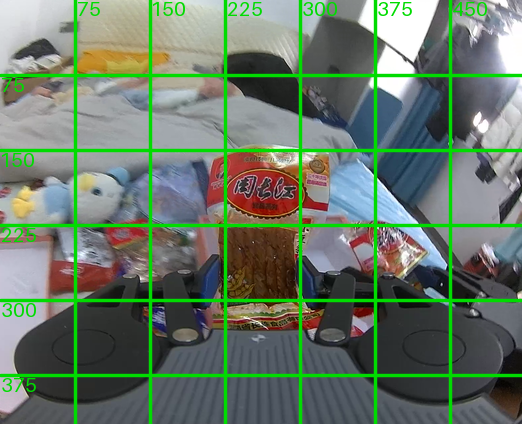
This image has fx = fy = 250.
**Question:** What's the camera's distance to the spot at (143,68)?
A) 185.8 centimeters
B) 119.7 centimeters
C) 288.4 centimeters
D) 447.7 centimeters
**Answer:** B) 119.7 centimeters

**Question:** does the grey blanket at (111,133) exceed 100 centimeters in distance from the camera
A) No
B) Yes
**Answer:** A) No

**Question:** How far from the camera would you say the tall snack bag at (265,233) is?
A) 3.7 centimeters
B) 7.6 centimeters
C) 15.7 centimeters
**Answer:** C) 15.7 centimeters

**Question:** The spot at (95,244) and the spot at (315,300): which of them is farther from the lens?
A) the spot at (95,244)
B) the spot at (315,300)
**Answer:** A) the spot at (95,244)

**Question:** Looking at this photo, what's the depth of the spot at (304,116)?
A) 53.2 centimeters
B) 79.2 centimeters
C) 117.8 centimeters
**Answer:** C) 117.8 centimeters

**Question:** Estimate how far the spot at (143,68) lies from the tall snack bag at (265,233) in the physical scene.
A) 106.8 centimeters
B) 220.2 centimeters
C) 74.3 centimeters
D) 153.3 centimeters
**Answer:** D) 153.3 centimeters

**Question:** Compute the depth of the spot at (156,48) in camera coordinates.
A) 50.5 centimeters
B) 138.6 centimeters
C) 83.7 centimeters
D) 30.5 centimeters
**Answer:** B) 138.6 centimeters

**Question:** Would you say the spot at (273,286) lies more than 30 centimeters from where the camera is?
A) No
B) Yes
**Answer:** A) No

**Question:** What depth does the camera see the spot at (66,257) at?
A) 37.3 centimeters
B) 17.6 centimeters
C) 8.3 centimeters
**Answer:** A) 37.3 centimeters

